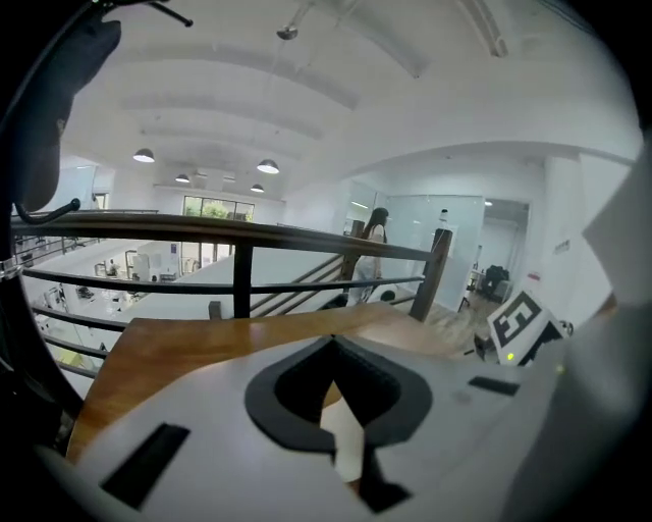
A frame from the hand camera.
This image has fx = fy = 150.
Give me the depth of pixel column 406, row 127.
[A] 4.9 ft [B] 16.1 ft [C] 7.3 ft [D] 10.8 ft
[A]
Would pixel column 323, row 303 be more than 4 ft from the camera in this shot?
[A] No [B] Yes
[B]
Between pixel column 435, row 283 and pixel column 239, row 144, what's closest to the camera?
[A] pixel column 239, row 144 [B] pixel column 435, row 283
[B]
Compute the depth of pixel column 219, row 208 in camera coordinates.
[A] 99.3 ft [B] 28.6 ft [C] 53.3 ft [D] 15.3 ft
[D]
